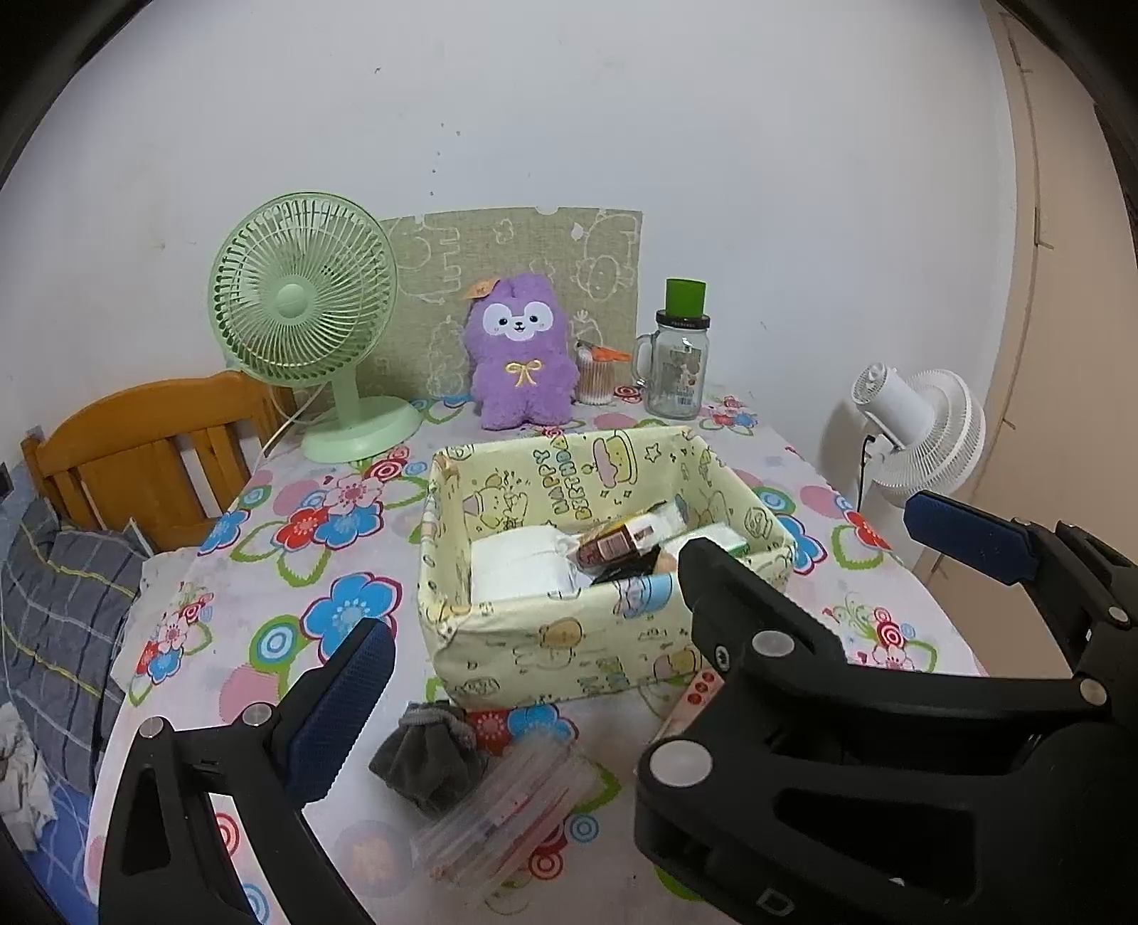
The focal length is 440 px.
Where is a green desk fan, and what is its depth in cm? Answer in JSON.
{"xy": [302, 280], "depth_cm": 32.3}
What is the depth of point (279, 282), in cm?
31.4
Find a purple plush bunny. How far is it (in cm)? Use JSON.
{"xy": [516, 329], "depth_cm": 51.9}
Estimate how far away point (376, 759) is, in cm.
17.8
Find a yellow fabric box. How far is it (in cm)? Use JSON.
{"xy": [614, 637], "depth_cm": 20.2}
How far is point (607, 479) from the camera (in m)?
0.329
